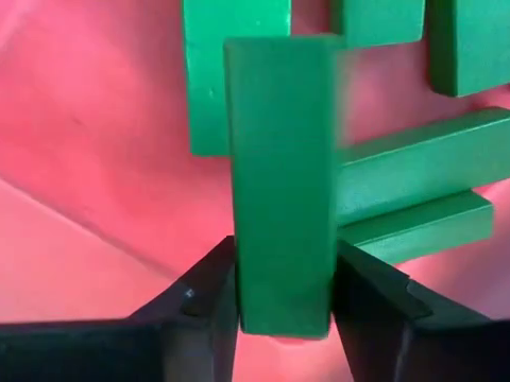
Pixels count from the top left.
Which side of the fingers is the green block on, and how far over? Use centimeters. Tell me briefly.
Estimate: 0.6 cm to the left.

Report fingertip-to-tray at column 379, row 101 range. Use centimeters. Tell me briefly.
I'd put it at 6.1 cm.

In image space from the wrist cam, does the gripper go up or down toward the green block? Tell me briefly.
Up, in the camera frame.

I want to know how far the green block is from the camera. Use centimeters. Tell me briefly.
Looks like 7.9 cm.

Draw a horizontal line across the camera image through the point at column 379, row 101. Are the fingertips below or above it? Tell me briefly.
The fingertips appear below the point at column 379, row 101 in the camera image.

